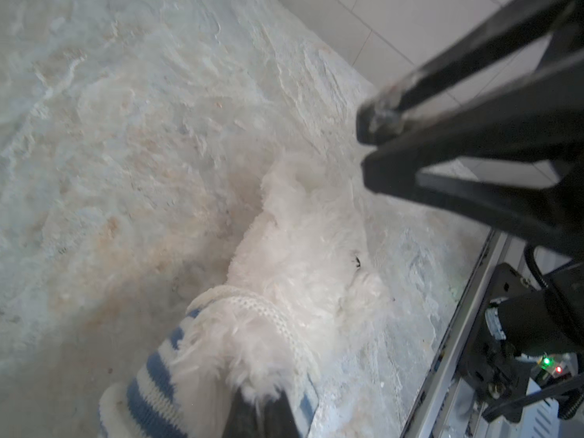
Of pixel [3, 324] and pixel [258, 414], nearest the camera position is pixel [258, 414].
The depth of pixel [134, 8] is 41.5 cm.
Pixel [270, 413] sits 7.0 cm from the camera.
